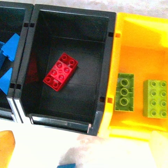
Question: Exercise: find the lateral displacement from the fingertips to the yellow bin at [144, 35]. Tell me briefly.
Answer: About 0.100 m right, I think.

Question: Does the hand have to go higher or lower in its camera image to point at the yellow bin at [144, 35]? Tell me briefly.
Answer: Up, in its own frame.

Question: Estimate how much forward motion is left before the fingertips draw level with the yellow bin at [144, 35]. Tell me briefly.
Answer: 0.161 m forward.

